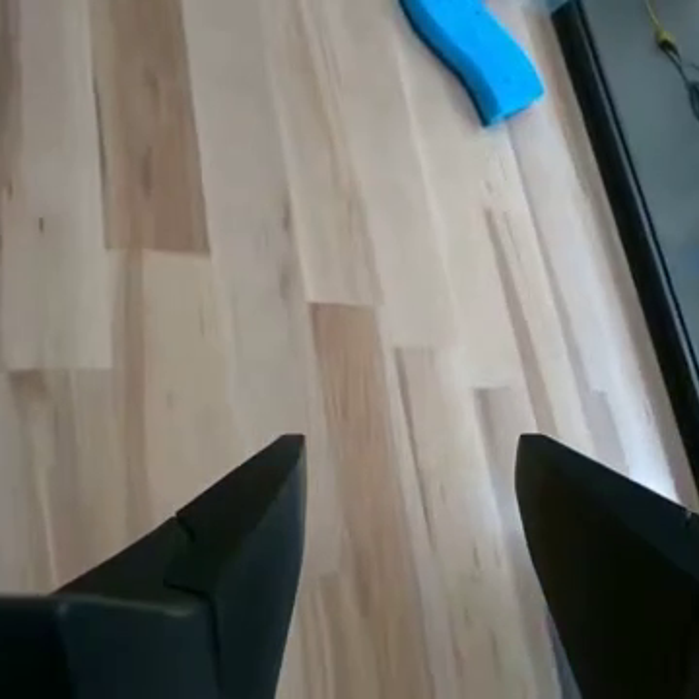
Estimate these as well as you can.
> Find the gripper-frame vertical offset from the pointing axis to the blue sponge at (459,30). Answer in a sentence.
The gripper's vertical error to the blue sponge at (459,30), expressed in its own frame, is 4.2 inches up.
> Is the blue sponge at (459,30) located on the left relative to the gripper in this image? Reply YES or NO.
NO
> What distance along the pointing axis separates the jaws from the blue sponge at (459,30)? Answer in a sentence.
Along where the gripper points, the separation between its tips and the blue sponge at (459,30) is 13.8 inches.
